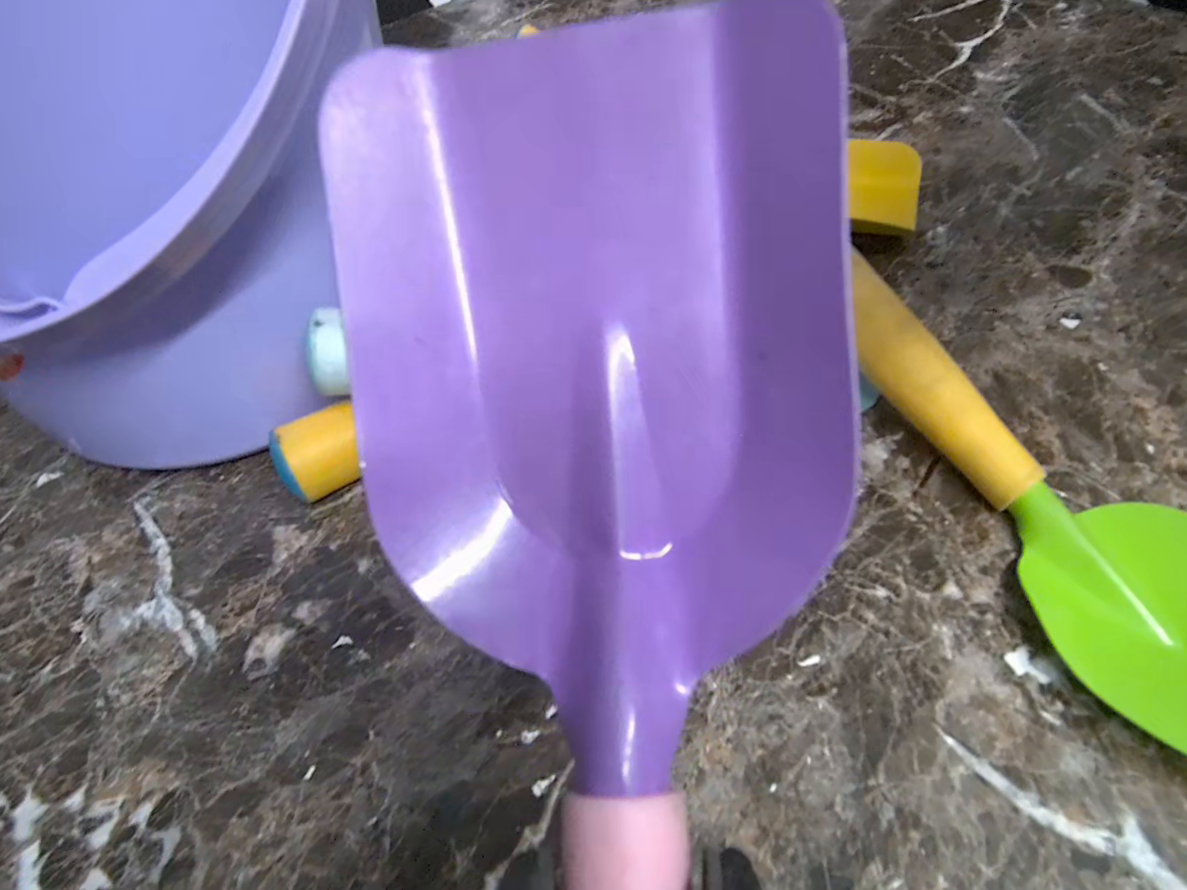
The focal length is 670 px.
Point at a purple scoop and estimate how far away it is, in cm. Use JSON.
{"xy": [590, 187], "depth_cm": 9.6}
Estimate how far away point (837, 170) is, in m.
0.08
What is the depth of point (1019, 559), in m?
0.21
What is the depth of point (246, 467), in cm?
24.3
